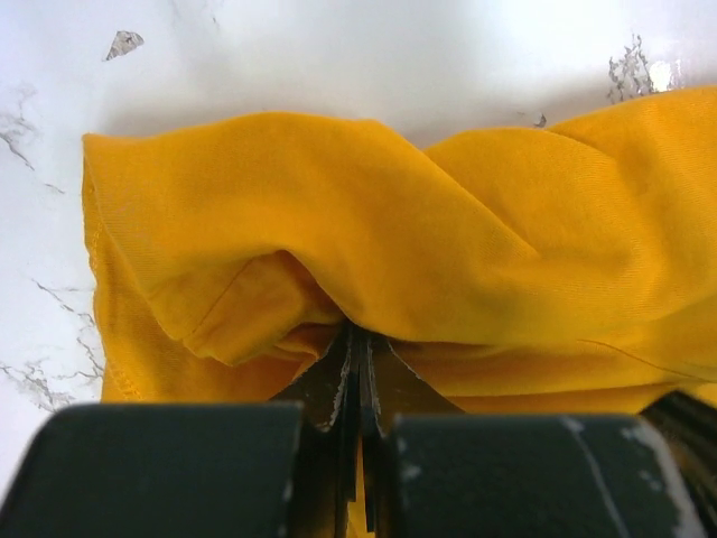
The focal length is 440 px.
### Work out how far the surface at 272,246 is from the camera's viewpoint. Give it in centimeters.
10.7 centimetres.

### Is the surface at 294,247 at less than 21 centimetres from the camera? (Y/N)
Y.

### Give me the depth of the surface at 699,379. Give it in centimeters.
13.8 centimetres.

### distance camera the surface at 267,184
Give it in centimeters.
11.1 centimetres.

